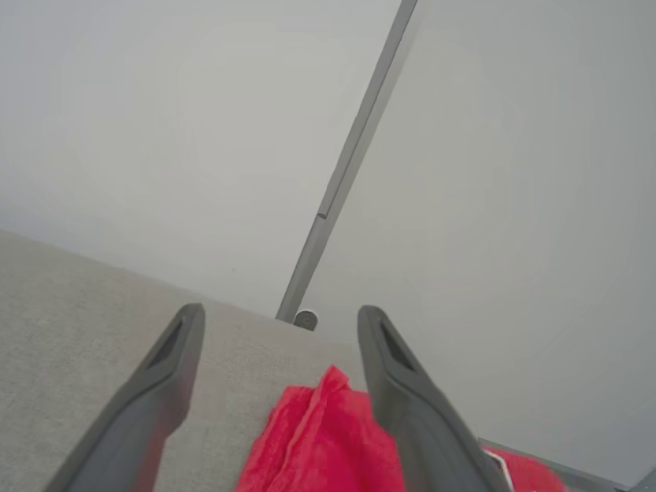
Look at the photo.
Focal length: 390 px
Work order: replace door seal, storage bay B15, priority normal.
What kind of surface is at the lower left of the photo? It is a plain, flat grey surface that meets a pale upright panel.
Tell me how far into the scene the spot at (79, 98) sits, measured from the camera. ~0.530m
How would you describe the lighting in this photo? Soft and even
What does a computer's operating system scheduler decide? Which task runs next
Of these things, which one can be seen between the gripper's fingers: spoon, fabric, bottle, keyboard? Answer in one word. Fabric
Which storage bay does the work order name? Bay B15
